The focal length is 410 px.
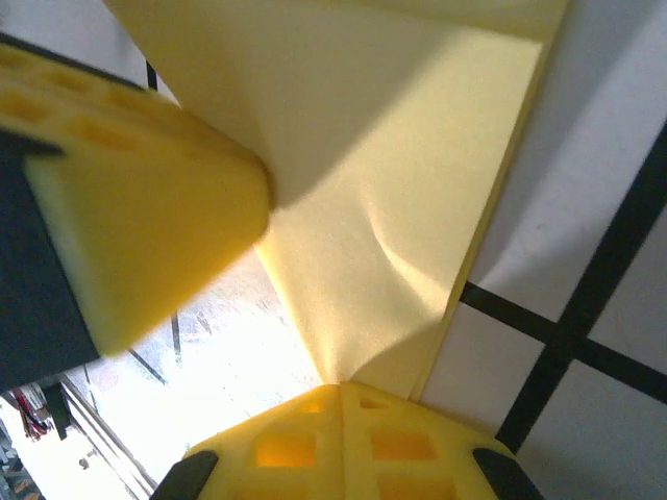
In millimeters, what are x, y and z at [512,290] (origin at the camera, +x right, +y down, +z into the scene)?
(26, 5, 60)

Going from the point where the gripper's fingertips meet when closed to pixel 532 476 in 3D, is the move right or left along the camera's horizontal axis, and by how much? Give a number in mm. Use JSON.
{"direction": "right", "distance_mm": 32}

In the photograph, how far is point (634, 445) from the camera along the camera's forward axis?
57 mm

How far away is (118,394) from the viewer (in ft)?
0.698

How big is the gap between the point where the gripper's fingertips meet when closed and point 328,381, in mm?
6

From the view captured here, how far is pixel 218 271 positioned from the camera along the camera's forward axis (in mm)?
77

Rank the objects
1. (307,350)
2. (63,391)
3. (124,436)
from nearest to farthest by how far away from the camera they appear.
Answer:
1. (307,350)
2. (124,436)
3. (63,391)

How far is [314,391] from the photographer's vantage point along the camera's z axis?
0.085m

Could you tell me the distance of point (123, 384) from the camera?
0.656 feet

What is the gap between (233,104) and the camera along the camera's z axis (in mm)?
81

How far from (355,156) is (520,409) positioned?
0.163ft

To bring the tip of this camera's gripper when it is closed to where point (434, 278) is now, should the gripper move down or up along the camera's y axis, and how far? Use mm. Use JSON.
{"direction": "up", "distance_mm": 30}

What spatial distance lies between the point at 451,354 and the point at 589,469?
0.026 metres

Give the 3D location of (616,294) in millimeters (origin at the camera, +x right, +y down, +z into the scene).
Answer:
(36, 5, 52)

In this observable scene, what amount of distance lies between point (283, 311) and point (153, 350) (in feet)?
0.286

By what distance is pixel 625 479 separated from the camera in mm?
60

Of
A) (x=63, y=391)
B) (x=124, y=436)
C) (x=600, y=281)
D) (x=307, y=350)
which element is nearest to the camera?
(x=600, y=281)

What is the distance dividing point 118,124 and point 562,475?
9.3 cm

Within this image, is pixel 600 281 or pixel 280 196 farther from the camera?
pixel 280 196

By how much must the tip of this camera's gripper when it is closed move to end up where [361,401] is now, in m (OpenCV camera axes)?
(0.003, -0.006, -0.012)

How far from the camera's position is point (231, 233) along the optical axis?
0.077 metres

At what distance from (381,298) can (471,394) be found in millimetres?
23

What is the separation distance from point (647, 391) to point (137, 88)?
105 mm

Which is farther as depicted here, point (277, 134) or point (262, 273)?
point (262, 273)

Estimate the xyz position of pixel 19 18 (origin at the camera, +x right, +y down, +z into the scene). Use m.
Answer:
(-0.099, -0.075, 0.129)

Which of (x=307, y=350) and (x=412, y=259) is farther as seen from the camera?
(x=307, y=350)

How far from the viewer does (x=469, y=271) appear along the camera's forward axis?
63mm
